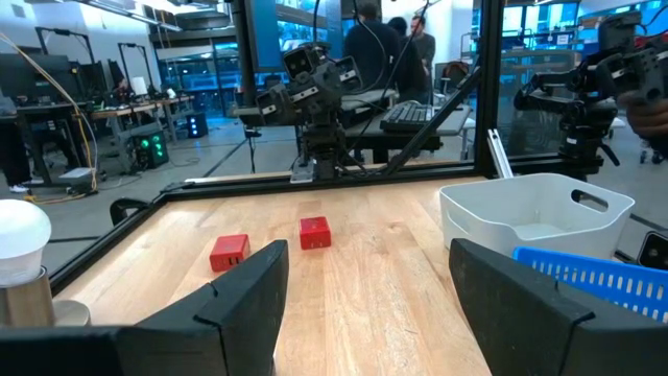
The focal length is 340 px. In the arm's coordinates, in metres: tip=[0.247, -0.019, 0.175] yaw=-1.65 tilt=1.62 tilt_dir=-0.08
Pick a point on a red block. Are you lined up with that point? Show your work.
Red block: pixel (314, 228)
Spot straight below the gripper: below the picture
Offset right in the picture ≈ -0.057 m
Offset up in the picture ≈ 0.381 m
Picture right, in the arm's axes = (cos(yaw), sin(yaw)) = (cos(-1.65), sin(-1.65)) = (-0.079, -0.997)
Picture up, in the arm's axes = (-sin(yaw), cos(yaw)) = (0.997, -0.079)
Move = offset right * picture right + offset up * picture up = -0.057 * (-0.079, -0.997) + 0.381 * (0.997, -0.079) = (0.384, 0.027) m
Goal = tip + move = (0.247, -0.019) + (0.384, 0.027) = (0.631, 0.008) m
Length of the move = sqrt(0.384^2 + 0.027^2) = 0.385 m
Lined up (within 0.02 m)? 0.385 >= 0.02, so no
